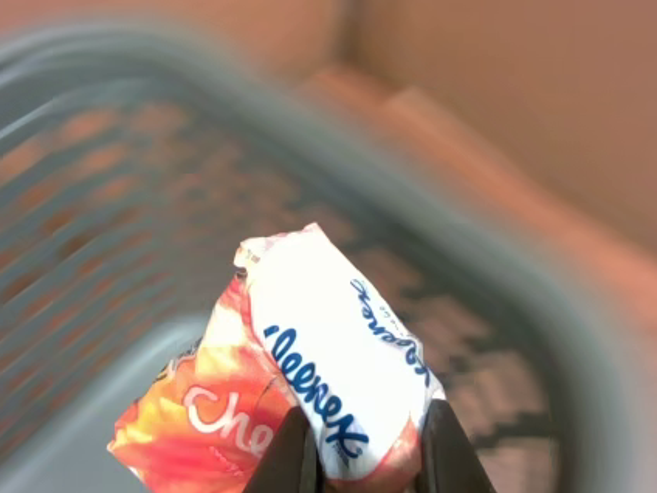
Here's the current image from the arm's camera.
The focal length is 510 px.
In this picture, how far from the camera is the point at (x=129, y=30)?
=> 22.9 centimeters.
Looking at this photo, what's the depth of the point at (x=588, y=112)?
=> 47.3 centimeters.
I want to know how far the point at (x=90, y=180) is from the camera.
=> 26.5 centimeters.
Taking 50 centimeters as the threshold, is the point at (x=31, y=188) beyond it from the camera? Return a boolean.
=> False
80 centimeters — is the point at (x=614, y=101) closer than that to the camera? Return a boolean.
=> True
